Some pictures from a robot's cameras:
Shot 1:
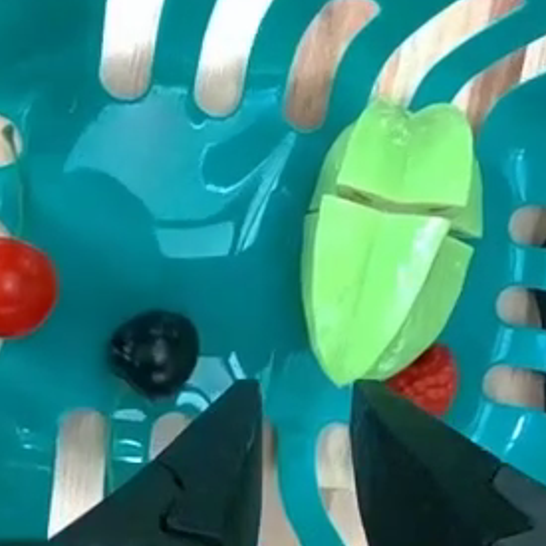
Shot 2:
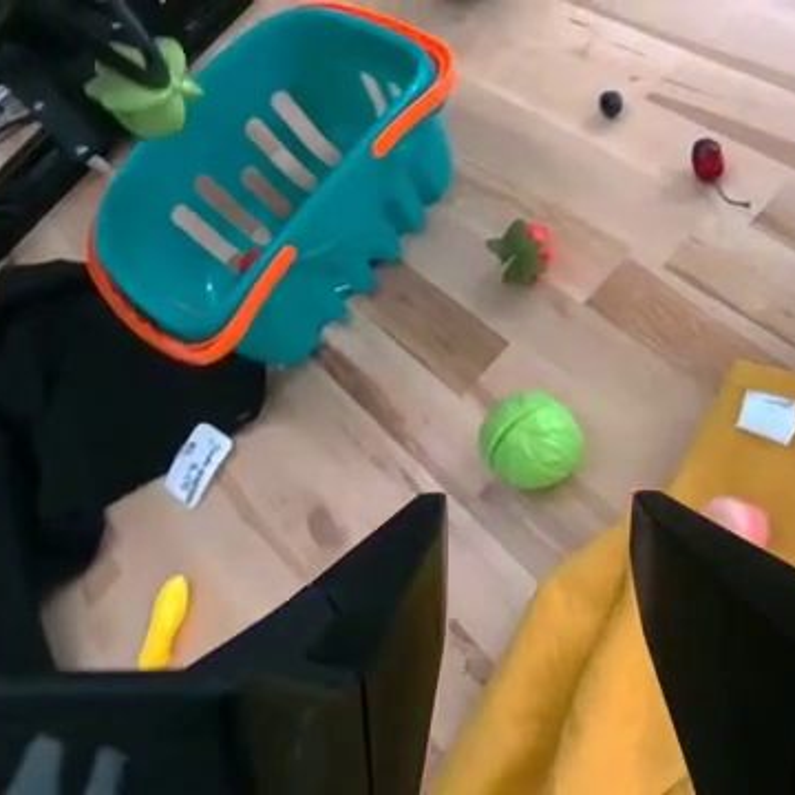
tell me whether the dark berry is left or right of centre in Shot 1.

left

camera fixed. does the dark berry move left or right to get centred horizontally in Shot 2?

left

